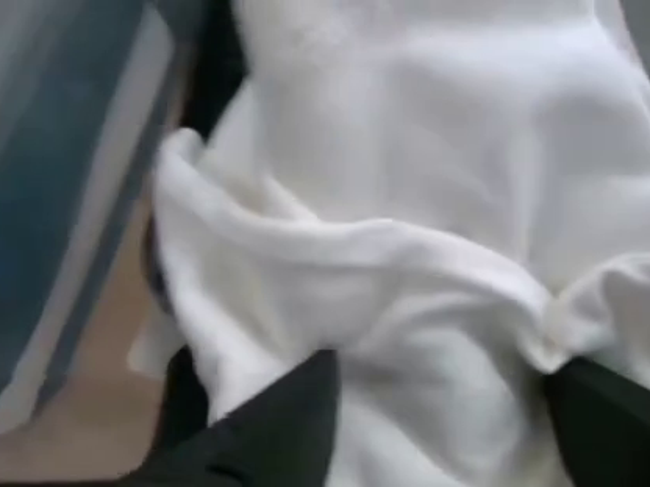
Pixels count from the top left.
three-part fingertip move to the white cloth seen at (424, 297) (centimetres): left by 0.6 / up by 1.8 / back by 0.4
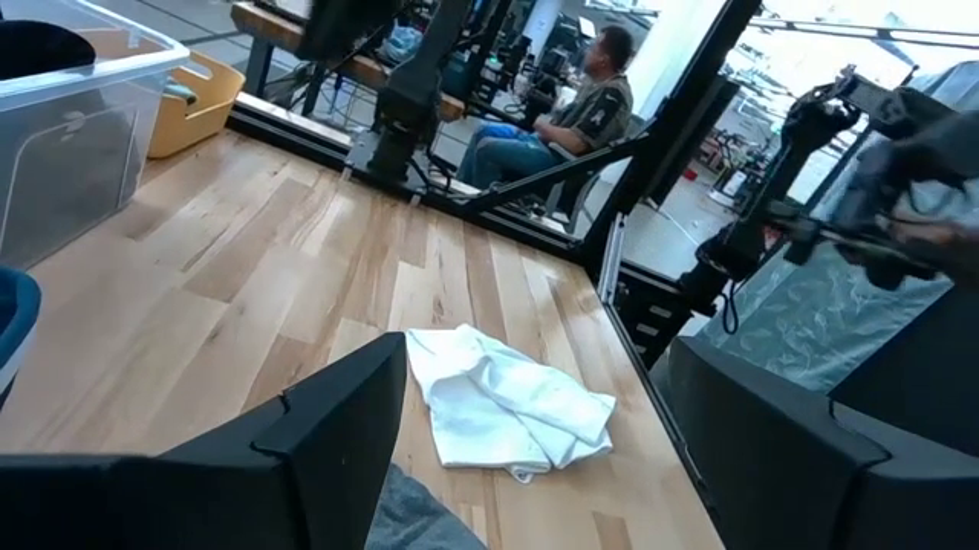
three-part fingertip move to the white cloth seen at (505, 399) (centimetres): left by 0.0 / down by 18.6 / forward by 26.7
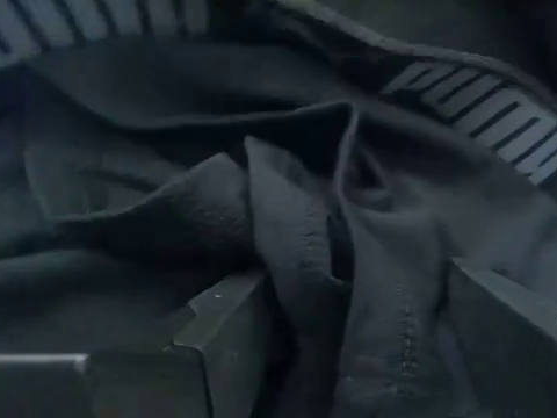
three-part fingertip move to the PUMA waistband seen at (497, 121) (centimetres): right by 4.4 / up by 4.2 / forward by 2.4
